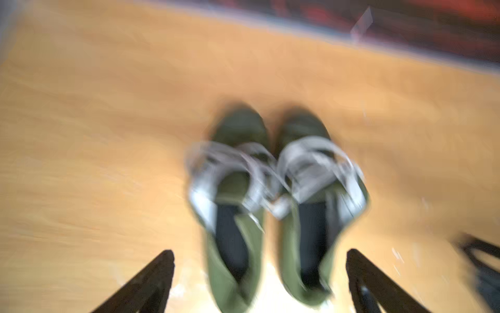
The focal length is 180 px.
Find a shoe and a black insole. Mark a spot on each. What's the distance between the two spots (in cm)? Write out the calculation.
Shoe: pixel (238, 223), depth ≈ 22.4 cm
Black insole: pixel (231, 246), depth ≈ 22.2 cm
Gap in the image plane ≈ 2.8 cm
Depth gap = 22.4 - 22.2 = 0.2 cm
Distance = √(gap in the image plane² + depth gap²) = √(2.8² + 0.2²) = 2.8 cm
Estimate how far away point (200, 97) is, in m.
0.30
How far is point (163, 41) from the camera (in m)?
0.32
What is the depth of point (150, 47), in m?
0.31
